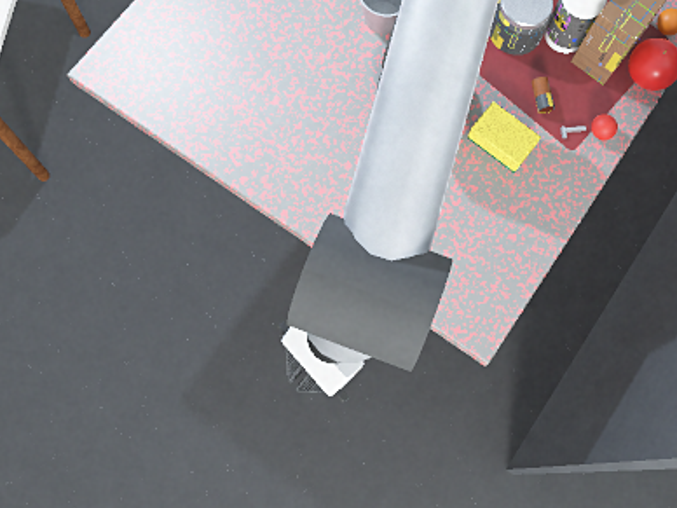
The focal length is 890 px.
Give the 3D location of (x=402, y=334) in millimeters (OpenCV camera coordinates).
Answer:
(52, 66, 723)

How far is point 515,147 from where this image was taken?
1294 millimetres

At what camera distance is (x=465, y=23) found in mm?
726

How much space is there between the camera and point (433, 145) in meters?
0.732

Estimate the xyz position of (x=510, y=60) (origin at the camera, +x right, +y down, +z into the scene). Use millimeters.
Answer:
(270, -304, 1370)

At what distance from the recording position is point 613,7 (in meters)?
1.228

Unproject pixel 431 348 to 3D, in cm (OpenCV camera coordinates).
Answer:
(21.8, 22.0, 206.4)

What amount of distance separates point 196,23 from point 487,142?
1.582 ft

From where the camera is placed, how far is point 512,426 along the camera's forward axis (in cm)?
202.2

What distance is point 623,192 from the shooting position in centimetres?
216.7

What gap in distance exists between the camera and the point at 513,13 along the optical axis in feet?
4.219

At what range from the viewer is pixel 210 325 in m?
2.070

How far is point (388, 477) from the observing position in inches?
78.40
